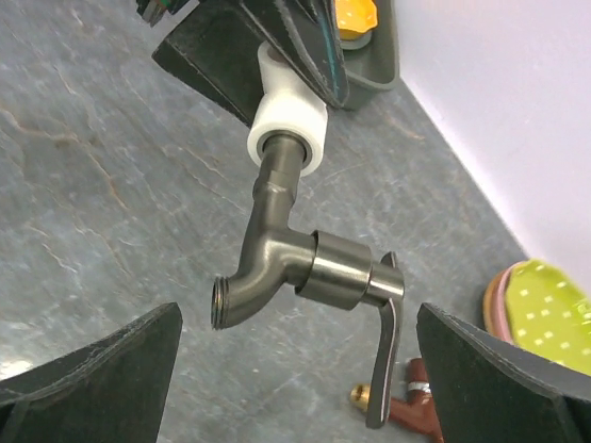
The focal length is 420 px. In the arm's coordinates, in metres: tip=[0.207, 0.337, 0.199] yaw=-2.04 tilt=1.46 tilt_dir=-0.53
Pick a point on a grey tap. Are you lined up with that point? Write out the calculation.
Grey tap: at (332, 271)
Where the gripper would land if lowered straight down: (167, 417)
Gap right in the picture ≈ 0.013 m
Gap up in the picture ≈ 0.020 m
Picture right, in the arm's axes = (cos(yaw), sin(yaw)) = (cos(-2.04), sin(-2.04)) = (-0.452, -0.892)
Picture up, in the arm's axes = (-sin(yaw), cos(yaw)) = (0.892, -0.452)
Move = gap right × picture right + gap up × picture up = 0.013 × (-0.452, -0.892) + 0.020 × (0.892, -0.452) = (0.012, -0.021) m
Goal = tip + move = (0.207, 0.337) + (0.012, -0.021) = (0.219, 0.316) m
Distance to move = √(0.012² + (-0.021)²) = 0.024 m
Lined up (within 0.02 m)? 0.024 ≥ 0.02, so no
